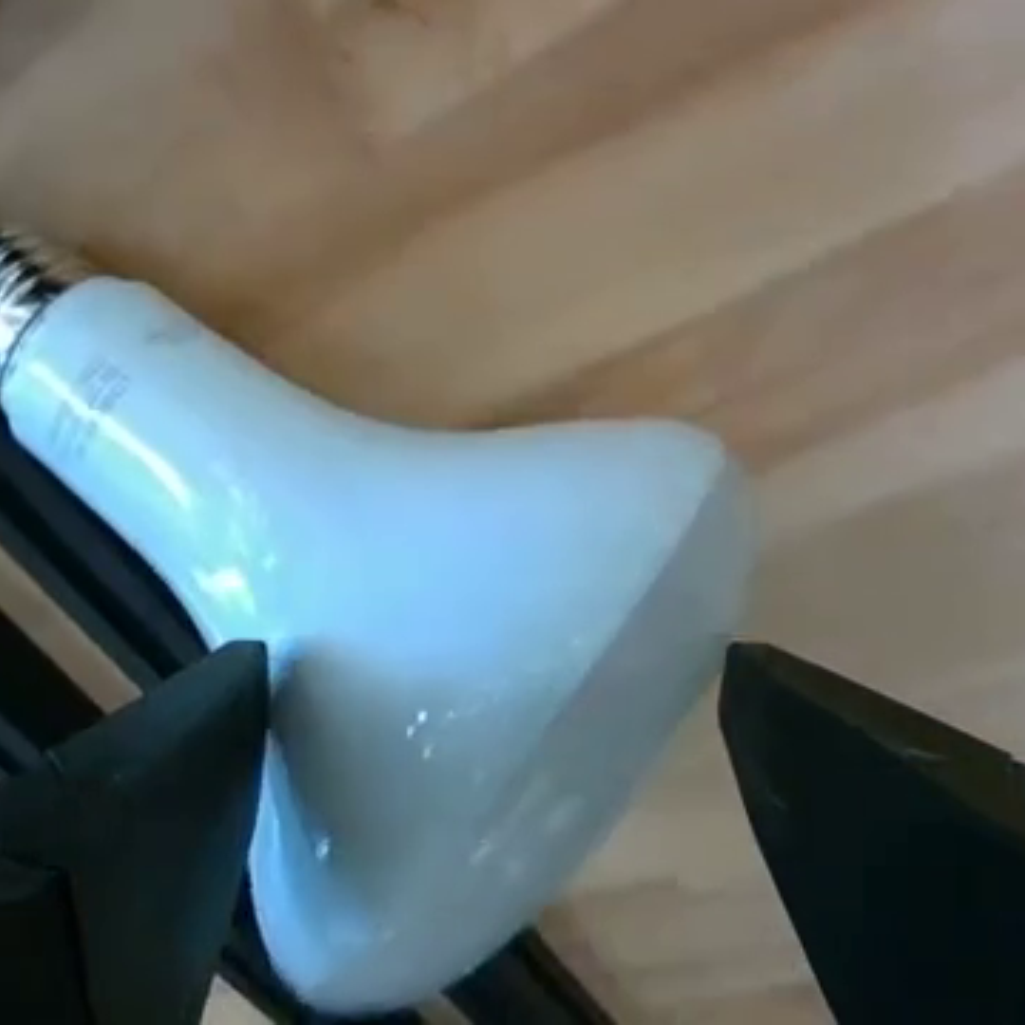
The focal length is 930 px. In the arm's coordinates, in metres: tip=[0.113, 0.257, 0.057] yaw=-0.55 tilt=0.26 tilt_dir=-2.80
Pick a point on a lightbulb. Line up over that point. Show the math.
Lightbulb: pixel (542, 693)
Where the gripper would land: (500, 682)
Gap right in the image ≈ 0.004 m
Gap up in the image ≈ 0.005 m
Image right, in the arm's axes = (cos(yaw), sin(yaw)) = (cos(-0.55), sin(-0.55)) = (0.853, -0.523)
Image up, in the arm's axes = (-sin(yaw), cos(yaw)) = (0.523, 0.853)
Move = gap right · image right + gap up · image up = 0.004 · (0.853, -0.523) + 0.005 · (0.523, 0.853) = (0.006, 0.002) m
New position = tip + move = (0.113, 0.257) + (0.006, 0.002) = (0.119, 0.259) m
Length of the move = √(0.006² + 0.002²) = 0.006 m
Already lined up (within 0.02 m)? 0.006 < 0.02, so yes
